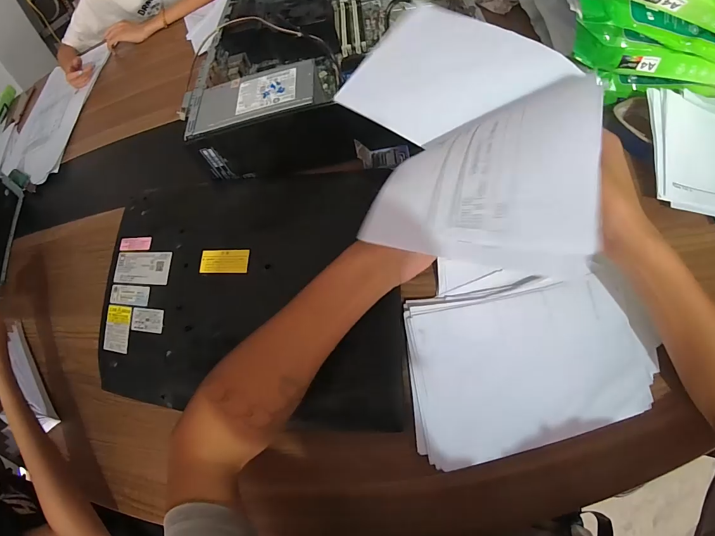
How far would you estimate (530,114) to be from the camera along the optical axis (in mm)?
243

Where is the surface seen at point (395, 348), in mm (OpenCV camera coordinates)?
(34, 77, 365)

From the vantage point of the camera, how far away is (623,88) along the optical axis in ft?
1.219

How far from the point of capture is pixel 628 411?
0.945ft

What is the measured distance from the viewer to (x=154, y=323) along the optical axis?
0.394 meters

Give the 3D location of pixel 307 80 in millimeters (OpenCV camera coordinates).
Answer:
(-61, -196, 382)

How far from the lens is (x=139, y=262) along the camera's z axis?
42.8 cm

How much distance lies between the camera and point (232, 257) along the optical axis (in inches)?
15.74

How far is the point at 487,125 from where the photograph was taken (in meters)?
0.260

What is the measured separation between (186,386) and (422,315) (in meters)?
0.261

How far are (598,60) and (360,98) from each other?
292 millimetres

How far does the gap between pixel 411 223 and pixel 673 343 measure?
26.9 centimetres

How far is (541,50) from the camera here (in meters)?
0.286

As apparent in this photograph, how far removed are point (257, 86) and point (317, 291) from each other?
0.251 m

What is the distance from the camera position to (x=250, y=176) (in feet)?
1.423

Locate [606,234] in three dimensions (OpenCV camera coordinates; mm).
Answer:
(201, -24, 269)

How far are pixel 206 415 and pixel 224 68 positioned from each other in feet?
1.532
